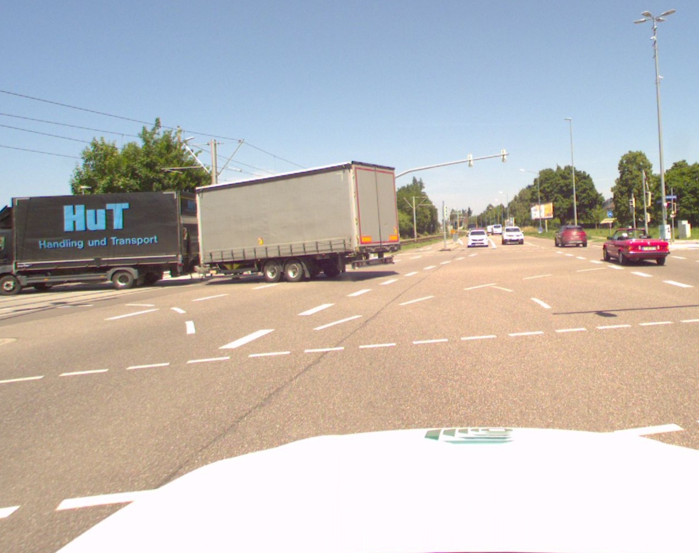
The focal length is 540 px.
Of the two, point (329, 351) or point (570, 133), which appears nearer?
point (329, 351)

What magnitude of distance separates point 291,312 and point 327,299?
6.02 ft

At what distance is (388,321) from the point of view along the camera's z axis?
9293 mm

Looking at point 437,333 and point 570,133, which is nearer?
point 437,333

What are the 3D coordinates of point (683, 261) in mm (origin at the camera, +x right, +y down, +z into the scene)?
(12571, -440, 18475)

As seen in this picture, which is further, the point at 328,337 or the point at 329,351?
the point at 328,337

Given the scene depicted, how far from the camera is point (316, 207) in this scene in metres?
18.5

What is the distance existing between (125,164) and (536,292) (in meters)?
35.0

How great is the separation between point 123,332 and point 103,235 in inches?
562

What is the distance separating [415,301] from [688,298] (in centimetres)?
557

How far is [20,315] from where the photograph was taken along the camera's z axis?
651 inches

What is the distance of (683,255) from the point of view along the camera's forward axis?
21.7 metres

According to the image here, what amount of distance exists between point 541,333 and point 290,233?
43.0 ft

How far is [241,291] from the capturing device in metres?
17.8

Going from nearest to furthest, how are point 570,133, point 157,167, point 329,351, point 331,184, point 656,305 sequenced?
1. point 329,351
2. point 656,305
3. point 331,184
4. point 157,167
5. point 570,133

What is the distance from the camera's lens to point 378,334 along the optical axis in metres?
8.20

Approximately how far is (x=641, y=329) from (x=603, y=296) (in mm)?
3767

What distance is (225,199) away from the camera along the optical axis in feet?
68.8

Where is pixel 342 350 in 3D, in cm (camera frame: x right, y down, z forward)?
(-3, 94, 730)

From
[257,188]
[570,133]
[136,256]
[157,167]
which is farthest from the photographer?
[570,133]

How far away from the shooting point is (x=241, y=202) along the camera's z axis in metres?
20.7

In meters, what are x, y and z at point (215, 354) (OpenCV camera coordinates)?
(-1.65, 0.98, 7.74)

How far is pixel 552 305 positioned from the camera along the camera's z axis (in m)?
9.85
